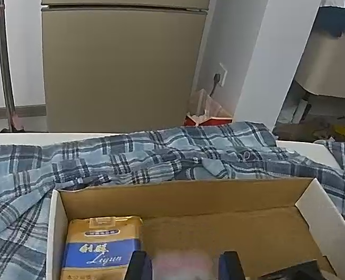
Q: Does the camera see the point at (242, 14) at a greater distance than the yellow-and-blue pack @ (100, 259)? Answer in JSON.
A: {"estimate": true}
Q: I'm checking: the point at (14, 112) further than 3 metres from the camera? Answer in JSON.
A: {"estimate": false}
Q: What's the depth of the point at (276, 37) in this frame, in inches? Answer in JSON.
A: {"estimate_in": 47.2}
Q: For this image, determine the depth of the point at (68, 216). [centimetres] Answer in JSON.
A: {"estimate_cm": 24.7}
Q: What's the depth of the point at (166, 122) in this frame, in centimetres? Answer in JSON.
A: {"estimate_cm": 123.1}
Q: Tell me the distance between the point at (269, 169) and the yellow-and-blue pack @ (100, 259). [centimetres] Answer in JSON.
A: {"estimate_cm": 21.6}
